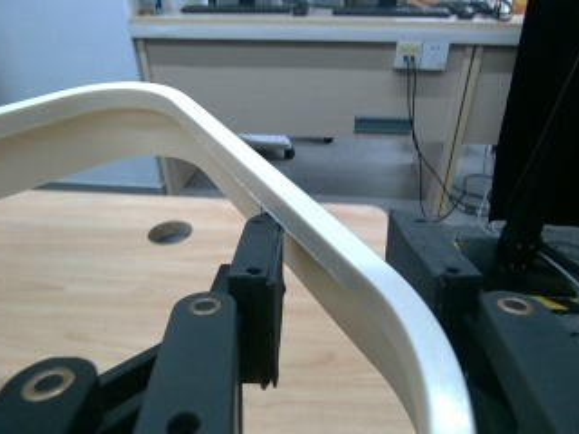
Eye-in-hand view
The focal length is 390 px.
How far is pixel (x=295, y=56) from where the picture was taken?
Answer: 136cm.
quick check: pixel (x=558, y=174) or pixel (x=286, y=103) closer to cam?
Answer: Pixel (x=558, y=174).
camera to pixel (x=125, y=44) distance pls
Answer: 140cm.
